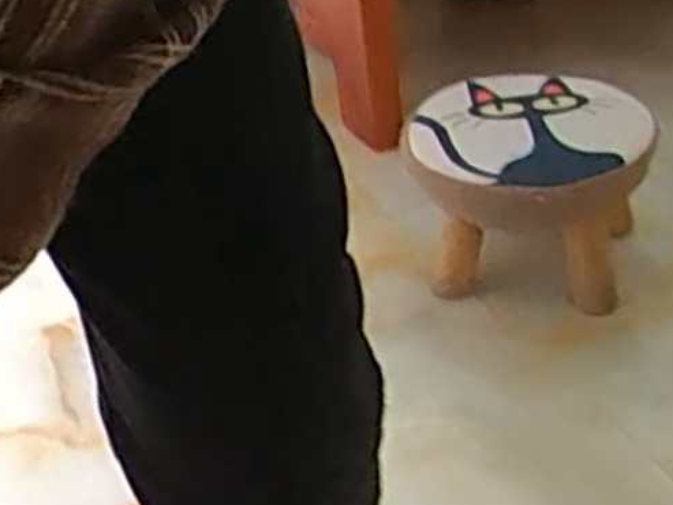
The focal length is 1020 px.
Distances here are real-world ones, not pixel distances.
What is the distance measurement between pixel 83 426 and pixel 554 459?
47.1cm

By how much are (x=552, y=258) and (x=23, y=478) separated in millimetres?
579

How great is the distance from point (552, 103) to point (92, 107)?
93.9 centimetres

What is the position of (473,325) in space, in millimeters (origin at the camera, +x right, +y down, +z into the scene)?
(148, 79, 1099)

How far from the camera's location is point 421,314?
1097 millimetres

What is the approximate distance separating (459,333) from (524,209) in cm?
17.1

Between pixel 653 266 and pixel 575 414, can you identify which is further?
pixel 653 266

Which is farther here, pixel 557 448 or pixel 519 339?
pixel 519 339

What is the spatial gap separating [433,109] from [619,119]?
0.210 m

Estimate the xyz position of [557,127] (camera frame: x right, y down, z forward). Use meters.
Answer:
(0.234, -0.133, 1.073)

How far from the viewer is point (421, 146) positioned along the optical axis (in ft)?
3.529

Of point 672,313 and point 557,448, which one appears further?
point 672,313

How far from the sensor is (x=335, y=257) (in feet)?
1.372

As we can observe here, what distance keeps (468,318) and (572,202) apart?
16.9 centimetres

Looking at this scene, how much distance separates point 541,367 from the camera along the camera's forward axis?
1057mm

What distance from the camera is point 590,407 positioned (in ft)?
3.285

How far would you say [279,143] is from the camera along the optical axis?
414 mm

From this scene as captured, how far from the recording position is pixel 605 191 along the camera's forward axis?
1.024 m

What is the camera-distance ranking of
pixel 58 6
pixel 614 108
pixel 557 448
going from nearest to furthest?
pixel 58 6 < pixel 557 448 < pixel 614 108

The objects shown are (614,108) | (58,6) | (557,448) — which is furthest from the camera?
(614,108)

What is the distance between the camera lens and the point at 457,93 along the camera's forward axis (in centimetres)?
114.4

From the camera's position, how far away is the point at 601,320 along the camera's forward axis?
1.076 metres

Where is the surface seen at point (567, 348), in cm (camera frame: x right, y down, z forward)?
(24.4, 10.2, 106.8)
